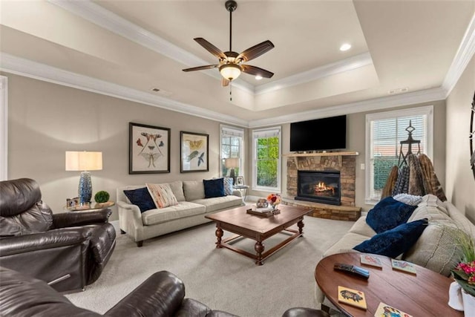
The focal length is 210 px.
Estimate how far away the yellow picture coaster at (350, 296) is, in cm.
106.9
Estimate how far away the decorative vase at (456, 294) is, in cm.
99.8
